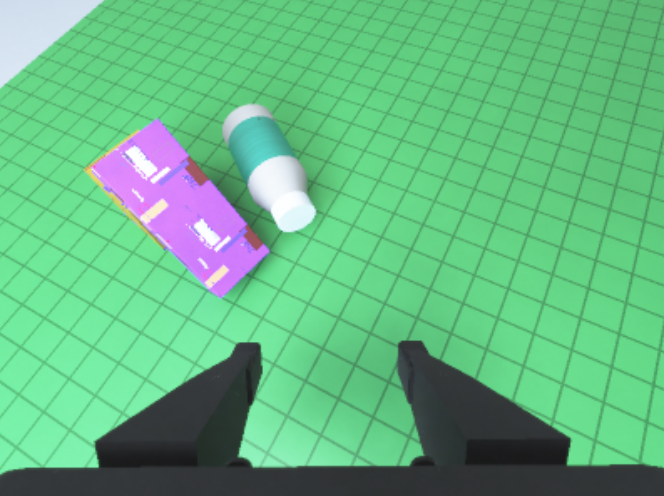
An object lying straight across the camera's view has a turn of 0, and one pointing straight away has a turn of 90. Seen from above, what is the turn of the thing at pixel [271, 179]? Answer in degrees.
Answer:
64°.
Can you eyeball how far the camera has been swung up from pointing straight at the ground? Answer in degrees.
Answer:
29°.
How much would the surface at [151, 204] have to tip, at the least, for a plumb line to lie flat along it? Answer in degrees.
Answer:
44°.
